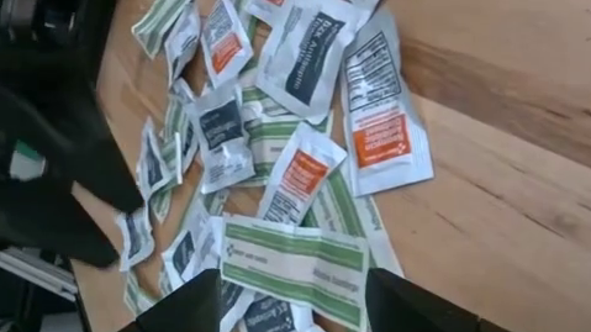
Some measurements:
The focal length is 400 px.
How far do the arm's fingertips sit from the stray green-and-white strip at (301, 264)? 6.3 centimeters.
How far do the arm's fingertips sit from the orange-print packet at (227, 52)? 16.3 centimeters.
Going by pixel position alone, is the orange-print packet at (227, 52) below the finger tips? No.
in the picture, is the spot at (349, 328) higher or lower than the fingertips Lower.
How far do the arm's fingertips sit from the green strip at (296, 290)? 6.5 centimeters.
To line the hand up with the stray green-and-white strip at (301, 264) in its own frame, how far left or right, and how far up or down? 0.7 centimeters right, then 2.5 centimeters down.
